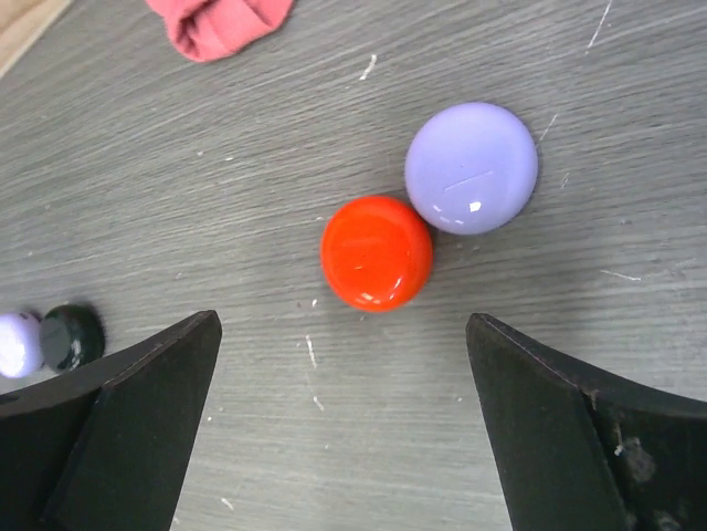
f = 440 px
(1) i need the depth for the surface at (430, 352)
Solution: around 19.0 centimetres
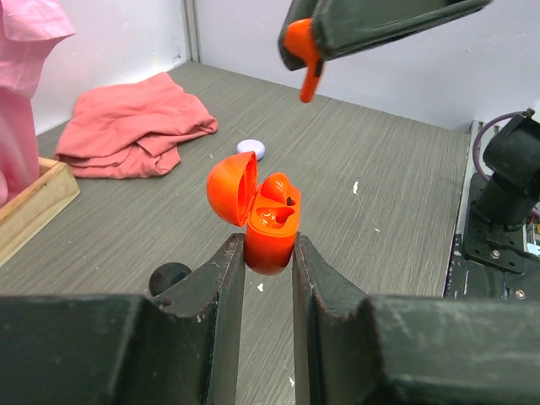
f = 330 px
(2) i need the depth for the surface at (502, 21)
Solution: around 56.0 centimetres
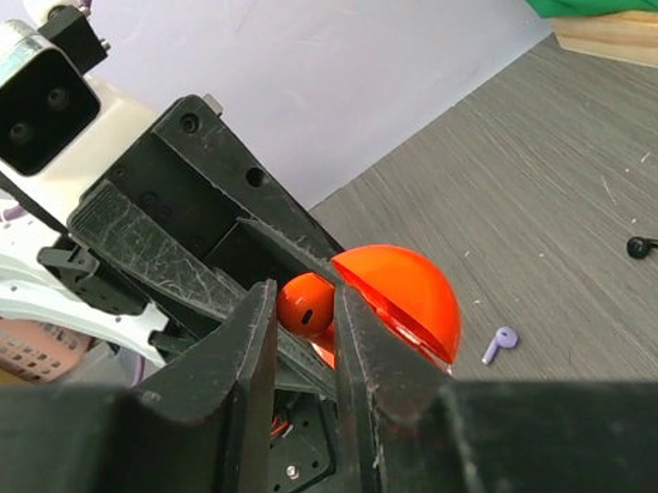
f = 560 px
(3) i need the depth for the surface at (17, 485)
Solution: around 3.0 centimetres
